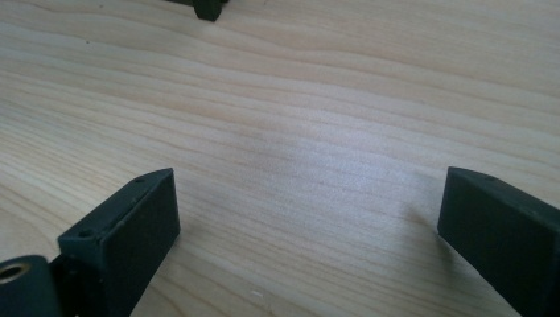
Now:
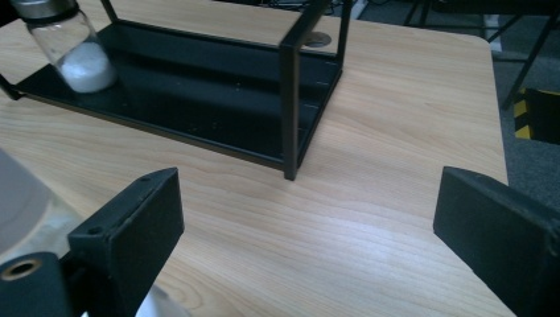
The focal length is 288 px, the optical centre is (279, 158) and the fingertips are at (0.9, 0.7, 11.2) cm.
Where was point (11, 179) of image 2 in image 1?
out of view
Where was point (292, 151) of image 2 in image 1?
out of view
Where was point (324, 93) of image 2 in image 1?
out of view
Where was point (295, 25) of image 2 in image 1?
out of view
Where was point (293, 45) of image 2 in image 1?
out of view
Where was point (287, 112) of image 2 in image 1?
out of view
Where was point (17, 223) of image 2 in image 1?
out of view
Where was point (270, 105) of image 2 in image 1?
out of view
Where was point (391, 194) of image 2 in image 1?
[395, 39]
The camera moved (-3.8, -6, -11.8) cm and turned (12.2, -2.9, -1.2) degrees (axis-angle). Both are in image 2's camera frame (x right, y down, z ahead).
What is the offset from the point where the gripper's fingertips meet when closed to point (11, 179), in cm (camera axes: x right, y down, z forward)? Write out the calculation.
Same point in image 1: out of view, so can't triangulate
Estimated depth ≈ 16.0 cm
Right of the camera = (x − centre x) × depth / focal length = (11 − 279) × 16.0 / 288 = -14.9 cm
Down from the camera = (y − centre y) × depth / focal length = (179 − 158) × 16.0 / 288 = 1.2 cm
Offset = (right, down, depth) − fingertips = (-14.9, 1.2, 16.0) − (0.9, 0.7, 11.2) = (-15.8, 0.5, 4.8) cm
Is that point where the fingertips would close? no
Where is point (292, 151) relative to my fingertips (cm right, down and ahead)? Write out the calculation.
Same point in image 1: out of view, so can't triangulate
Estimated depth ≈ 24.6 cm
Right of the camera = (x − centre x) × depth / focal length = (292 − 279) × 24.6 / 288 = 1.1 cm
Down from the camera = (y − centre y) × depth / focal length = (151 − 158) × 24.6 / 288 = -0.6 cm
Offset = (right, down, depth) − fingertips = (1.1, -0.6, 24.6) − (0.9, 0.7, 11.2) = (0.2, -1.3, 13.4) cm
Is that point where the fingertips would close? no
